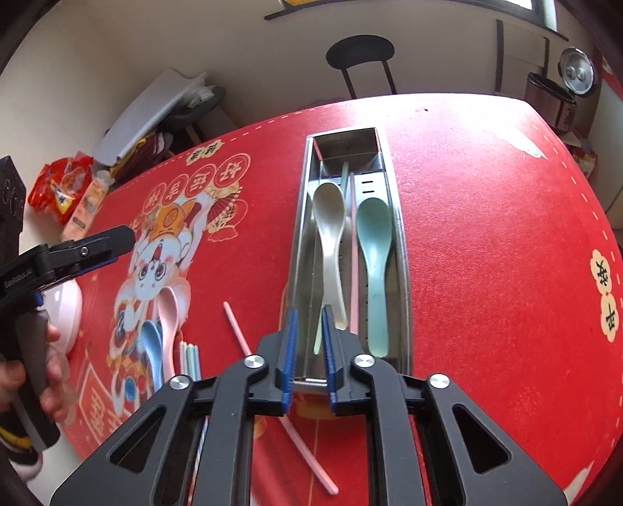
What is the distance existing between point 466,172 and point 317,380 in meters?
0.28

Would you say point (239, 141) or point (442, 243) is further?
point (239, 141)

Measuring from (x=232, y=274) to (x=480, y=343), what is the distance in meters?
0.27

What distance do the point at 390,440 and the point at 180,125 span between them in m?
1.10

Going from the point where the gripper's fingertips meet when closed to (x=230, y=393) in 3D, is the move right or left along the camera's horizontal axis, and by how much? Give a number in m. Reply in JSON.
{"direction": "left", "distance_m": 0.023}

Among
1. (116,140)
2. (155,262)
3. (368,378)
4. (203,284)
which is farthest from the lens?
(116,140)

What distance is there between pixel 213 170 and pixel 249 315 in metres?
0.29

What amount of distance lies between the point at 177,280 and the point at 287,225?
17.2cm

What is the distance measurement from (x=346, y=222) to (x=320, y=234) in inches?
1.27

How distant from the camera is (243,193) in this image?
329 mm

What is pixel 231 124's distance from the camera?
1045mm

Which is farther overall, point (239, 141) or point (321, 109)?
point (239, 141)

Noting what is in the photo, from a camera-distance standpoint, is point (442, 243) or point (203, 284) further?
point (203, 284)

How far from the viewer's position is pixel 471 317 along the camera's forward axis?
6.61 inches

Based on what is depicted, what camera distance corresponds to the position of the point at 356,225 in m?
0.23

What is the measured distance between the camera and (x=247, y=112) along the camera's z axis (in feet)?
3.39

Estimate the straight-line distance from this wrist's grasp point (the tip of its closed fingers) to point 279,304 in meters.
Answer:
0.11

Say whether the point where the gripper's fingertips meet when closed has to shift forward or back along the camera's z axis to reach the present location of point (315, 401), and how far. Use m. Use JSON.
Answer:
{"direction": "forward", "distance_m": 0.051}

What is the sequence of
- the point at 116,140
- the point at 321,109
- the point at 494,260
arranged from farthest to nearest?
the point at 116,140 → the point at 321,109 → the point at 494,260

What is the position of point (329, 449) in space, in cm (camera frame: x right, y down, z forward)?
(1.9, 16.1, 15.5)

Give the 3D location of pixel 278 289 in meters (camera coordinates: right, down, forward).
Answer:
(-0.029, 0.030, 0.241)

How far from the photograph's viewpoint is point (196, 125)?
3.213ft

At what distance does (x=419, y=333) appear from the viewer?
0.589 ft

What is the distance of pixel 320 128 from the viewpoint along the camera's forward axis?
1.143 ft

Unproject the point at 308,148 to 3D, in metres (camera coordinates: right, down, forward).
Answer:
(0.001, -0.132, 0.267)

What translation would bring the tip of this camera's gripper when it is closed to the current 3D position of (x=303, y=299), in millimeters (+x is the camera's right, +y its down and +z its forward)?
(-4, -3, 66)

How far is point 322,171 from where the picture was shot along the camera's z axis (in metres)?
0.29
